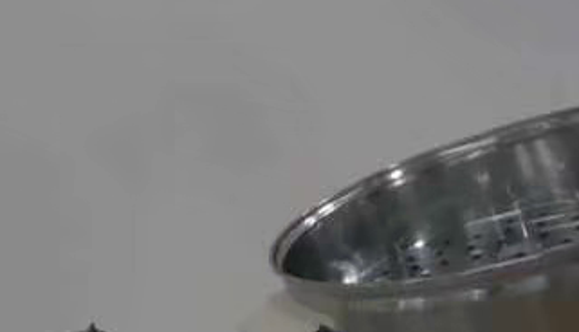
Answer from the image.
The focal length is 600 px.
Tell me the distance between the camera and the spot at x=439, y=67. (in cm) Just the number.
75.3

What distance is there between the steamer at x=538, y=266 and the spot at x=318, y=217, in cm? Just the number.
20.2

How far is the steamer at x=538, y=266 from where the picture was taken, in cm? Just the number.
30.1

